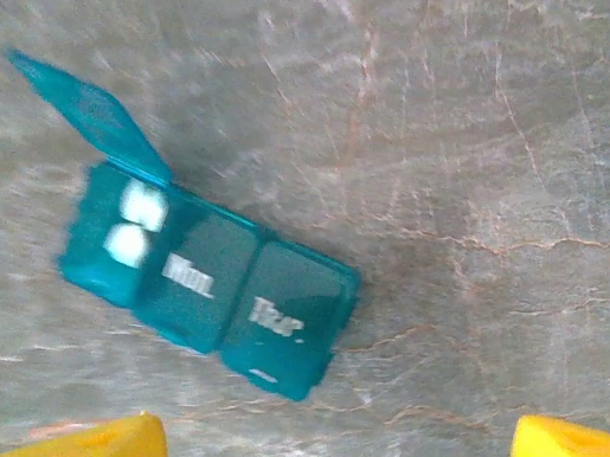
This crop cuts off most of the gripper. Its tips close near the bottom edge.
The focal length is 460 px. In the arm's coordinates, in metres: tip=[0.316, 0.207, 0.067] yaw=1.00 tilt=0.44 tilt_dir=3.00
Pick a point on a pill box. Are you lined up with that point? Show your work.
Pill box: at (203, 274)
Going straight down, the gripper lands at: (370, 366)
Error right in the image ≈ -0.044 m
Error up in the image ≈ 0.030 m
Image right, in the arm's axes = (cos(yaw), sin(yaw)) = (cos(1.00), sin(1.00)) = (0.540, 0.841)
Image up, in the arm's axes = (-sin(yaw), cos(yaw)) = (-0.841, 0.540)
Move = error right × image right + error up × image up = -0.044 × (0.540, 0.841) + 0.030 × (-0.841, 0.540) = (-0.049, -0.021) m
New position = tip + move = (0.316, 0.207) + (-0.049, -0.021) = (0.267, 0.186) m
Length of the move = √((-0.049)² + (-0.021)²) = 0.053 m
Lined up (within 0.02 m)? 0.053 ≥ 0.02, so no
